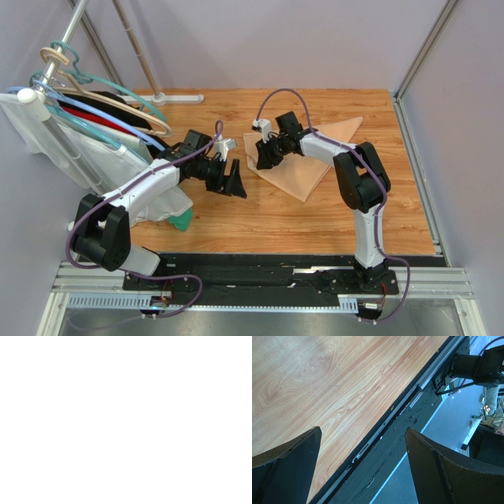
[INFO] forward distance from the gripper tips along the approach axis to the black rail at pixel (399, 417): 15.7 cm
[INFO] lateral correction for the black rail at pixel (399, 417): right
